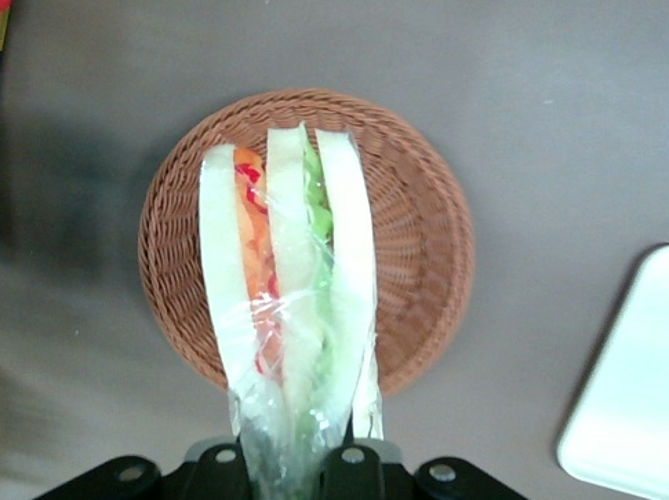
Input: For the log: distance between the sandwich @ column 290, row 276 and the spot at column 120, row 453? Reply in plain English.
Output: Somewhere around 54.2 cm.
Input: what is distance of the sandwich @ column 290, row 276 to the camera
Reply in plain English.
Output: Somewhere near 14.8 cm.
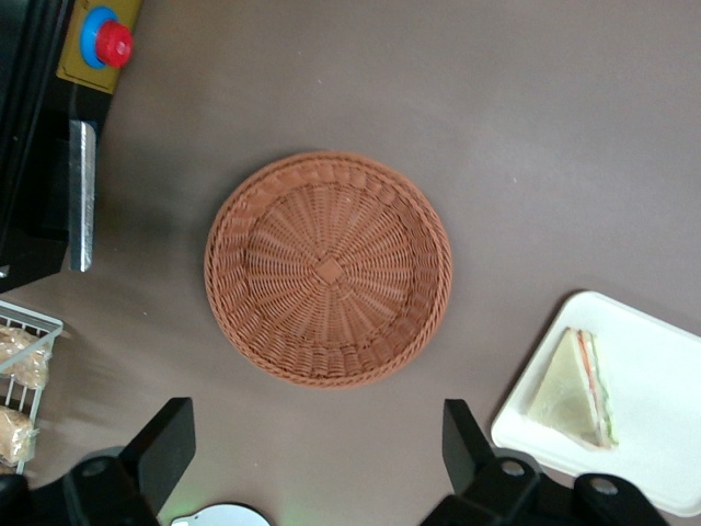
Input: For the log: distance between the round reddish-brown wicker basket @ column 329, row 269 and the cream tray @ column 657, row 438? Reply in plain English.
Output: Somewhere around 55.1 cm.
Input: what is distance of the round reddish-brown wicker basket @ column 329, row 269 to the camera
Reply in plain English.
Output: Somewhere near 54.1 cm.
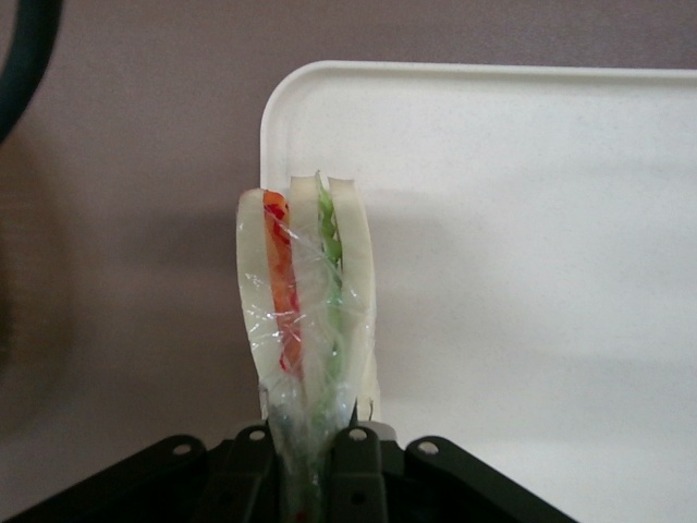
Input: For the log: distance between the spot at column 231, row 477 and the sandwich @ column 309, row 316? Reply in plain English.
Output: Somewhere around 5.5 cm.
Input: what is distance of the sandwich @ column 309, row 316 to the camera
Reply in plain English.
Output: Somewhere near 13.7 cm.
